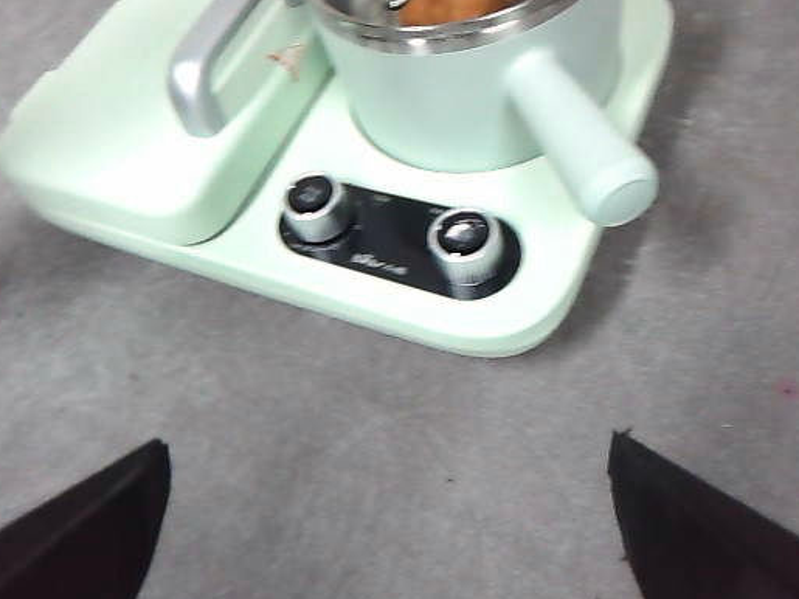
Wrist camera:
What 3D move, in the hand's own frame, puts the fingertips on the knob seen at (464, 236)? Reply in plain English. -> It's 36 millimetres to the right, 21 millimetres down and 209 millimetres forward.
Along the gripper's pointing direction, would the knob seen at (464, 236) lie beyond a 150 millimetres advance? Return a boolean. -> True
